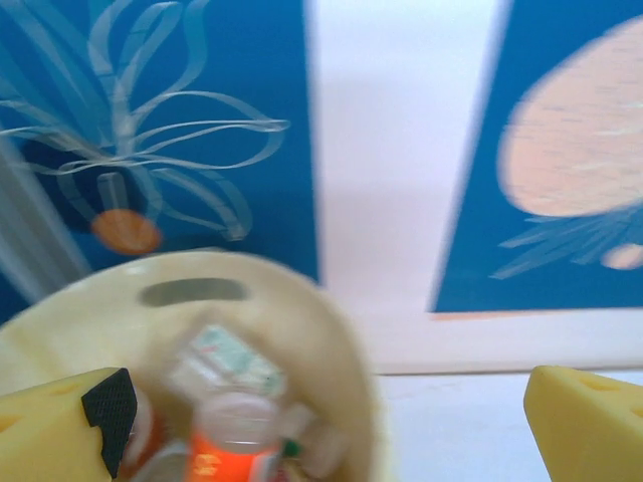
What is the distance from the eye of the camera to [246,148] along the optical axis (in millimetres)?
319

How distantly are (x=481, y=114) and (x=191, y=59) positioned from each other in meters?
0.215

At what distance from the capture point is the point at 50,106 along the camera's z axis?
295mm

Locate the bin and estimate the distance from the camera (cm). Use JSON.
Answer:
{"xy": [332, 331], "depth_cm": 27.5}

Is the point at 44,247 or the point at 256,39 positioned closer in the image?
the point at 256,39

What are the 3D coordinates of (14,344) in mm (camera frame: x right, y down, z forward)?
(-211, 72, 269)

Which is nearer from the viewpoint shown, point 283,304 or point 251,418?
point 251,418

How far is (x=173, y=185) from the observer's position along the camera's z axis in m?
0.344

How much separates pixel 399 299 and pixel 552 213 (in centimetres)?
17.8

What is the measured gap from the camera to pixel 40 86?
28.5cm

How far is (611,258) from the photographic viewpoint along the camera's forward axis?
402 millimetres

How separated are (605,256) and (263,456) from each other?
0.379m

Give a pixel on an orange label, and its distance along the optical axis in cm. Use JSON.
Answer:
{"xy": [229, 454], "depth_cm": 25.8}

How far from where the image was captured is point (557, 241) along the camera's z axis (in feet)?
1.264

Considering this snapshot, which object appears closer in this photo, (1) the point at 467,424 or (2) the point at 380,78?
(2) the point at 380,78

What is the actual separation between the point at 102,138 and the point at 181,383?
208mm

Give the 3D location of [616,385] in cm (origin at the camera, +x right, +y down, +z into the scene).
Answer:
(5.8, 2.9, 7.7)

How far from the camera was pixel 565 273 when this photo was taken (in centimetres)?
41.7

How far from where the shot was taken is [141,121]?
0.303 meters
